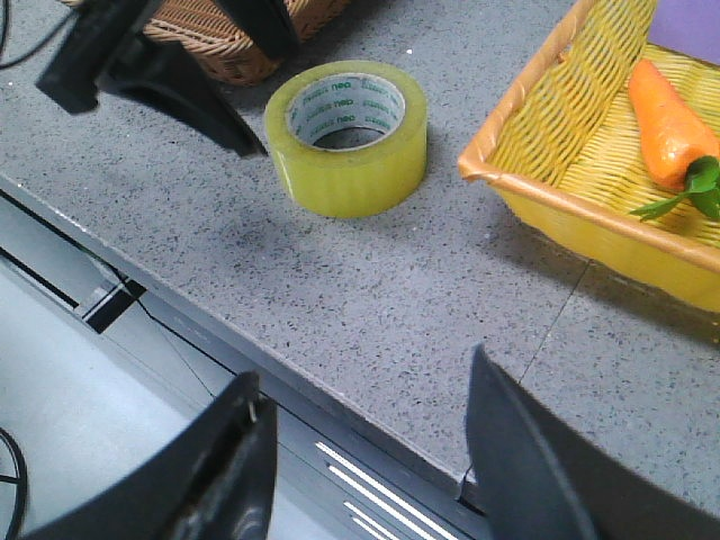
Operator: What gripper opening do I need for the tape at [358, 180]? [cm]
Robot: 10.5 cm
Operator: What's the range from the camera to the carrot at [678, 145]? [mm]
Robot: 324 mm
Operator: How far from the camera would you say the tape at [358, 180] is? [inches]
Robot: 14.0 in
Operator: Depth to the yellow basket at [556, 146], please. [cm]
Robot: 35.7 cm
